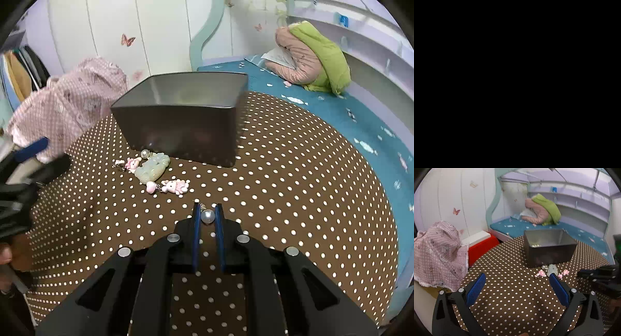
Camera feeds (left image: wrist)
the pale jade pendant at pixel (153, 168) len	4.1cm
closest between the pale jade pendant at pixel (153, 168) and the blue bed at pixel (336, 109)	the pale jade pendant
the pink charm at pixel (133, 163)-the box at pixel (181, 124) closer to camera	the box
